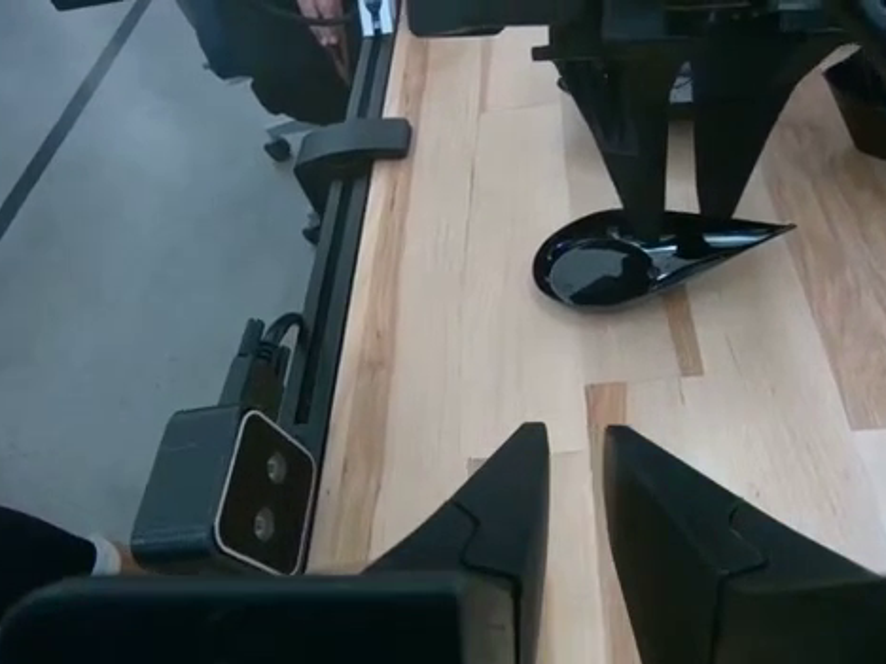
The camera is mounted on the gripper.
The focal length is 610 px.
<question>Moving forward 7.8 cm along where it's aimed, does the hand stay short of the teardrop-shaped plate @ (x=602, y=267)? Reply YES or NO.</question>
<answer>YES</answer>
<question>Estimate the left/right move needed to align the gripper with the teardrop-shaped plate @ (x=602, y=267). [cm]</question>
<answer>right 2.4 cm</answer>
